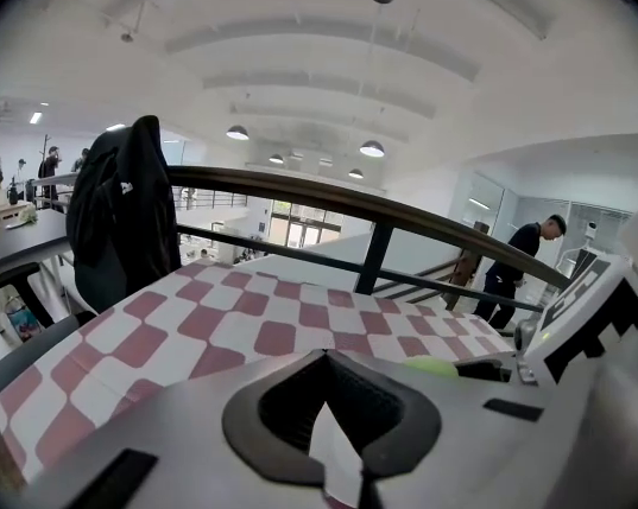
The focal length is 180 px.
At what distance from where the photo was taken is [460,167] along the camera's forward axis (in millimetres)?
2334

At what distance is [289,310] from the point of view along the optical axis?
35.9 centimetres

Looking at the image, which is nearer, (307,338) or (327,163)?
(307,338)

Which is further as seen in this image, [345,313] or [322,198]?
[322,198]

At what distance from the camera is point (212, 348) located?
222 mm

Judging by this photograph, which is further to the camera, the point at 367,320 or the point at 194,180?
the point at 194,180

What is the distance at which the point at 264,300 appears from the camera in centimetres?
37.1

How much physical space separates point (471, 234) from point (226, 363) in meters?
0.73

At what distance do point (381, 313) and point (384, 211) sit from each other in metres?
0.28

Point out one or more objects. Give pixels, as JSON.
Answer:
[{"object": "cabbage", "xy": [430, 364]}]

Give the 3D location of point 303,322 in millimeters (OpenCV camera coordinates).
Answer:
(-31, 131, 332)

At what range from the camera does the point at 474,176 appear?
232.5 centimetres

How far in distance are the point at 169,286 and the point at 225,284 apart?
0.13 meters

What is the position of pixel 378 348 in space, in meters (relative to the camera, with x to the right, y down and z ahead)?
(0.110, 0.173, 0.296)

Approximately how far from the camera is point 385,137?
4184 millimetres

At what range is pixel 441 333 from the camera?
0.37 m

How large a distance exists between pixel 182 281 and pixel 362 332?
0.42 m

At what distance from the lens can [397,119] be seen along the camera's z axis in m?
3.34
